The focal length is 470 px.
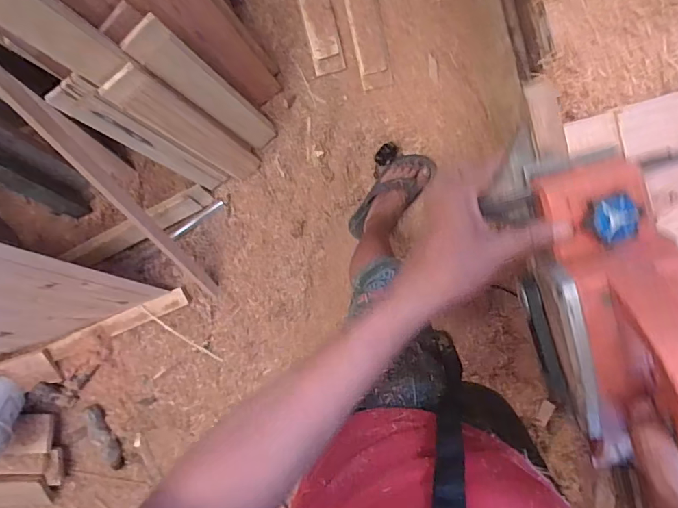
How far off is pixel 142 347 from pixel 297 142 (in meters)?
0.794

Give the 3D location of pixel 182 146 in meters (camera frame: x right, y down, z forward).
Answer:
(-0.358, -0.245, 1.076)

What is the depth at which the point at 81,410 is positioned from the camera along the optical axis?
162.3 cm

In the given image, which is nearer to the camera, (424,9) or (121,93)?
(121,93)

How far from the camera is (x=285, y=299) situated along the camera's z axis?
4.447 ft

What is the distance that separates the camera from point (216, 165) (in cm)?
119.2

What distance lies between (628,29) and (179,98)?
2.511 feet

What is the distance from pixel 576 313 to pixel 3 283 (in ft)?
3.692

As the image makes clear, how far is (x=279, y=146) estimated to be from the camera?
4.128 ft

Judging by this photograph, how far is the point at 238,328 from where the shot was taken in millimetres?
1377

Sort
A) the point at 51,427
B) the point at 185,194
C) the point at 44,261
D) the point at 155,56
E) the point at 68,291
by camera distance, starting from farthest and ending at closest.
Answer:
1. the point at 51,427
2. the point at 185,194
3. the point at 68,291
4. the point at 44,261
5. the point at 155,56

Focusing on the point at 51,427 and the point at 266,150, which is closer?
the point at 266,150

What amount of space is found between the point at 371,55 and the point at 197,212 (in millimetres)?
634

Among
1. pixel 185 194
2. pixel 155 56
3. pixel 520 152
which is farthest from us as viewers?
pixel 185 194

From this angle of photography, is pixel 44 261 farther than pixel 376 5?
No

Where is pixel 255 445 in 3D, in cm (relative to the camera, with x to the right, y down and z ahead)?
(-5.6, 12.9, 31.7)

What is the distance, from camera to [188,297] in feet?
4.524

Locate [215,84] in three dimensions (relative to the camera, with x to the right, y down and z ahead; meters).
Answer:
(-0.261, -0.358, 0.992)

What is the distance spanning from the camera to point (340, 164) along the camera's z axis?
50.87 inches

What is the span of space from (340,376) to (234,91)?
0.890m

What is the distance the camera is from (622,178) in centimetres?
35.1

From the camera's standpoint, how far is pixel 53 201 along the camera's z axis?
1328 mm

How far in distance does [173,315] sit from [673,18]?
1.331 m
